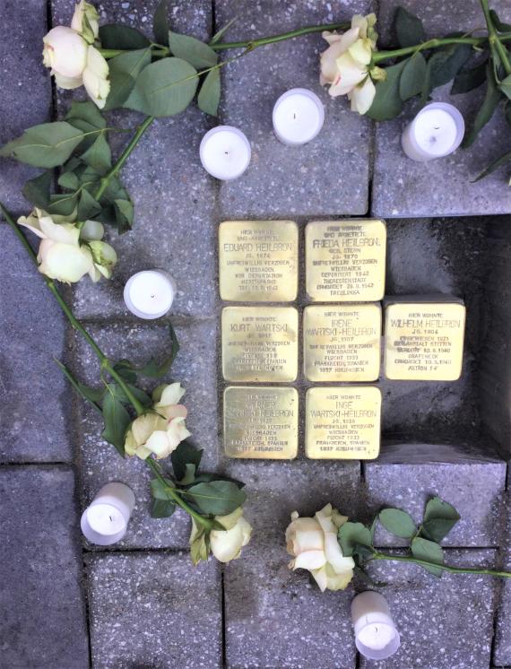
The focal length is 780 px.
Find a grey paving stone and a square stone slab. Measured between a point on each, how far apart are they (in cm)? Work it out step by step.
Grey paving stone: at (196, 421), depth ~ 97.1 cm
Square stone slab: at (442, 481), depth ~ 96.8 cm
Difference in the image plane ~ 31.6 cm
Depth difference = 97.1 - 96.8 = 0.3 cm
Total distance = sqrt(difference in the image plane**2 + depth difference**2) = sqrt(31.6**2 + 0.3**2) = 31.6 cm
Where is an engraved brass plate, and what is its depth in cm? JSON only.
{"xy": [345, 260], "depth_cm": 93.2}
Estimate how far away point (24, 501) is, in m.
0.999
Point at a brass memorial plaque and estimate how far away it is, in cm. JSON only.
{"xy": [424, 339], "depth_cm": 94.3}
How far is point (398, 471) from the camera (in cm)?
97.1
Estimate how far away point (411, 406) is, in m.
1.043
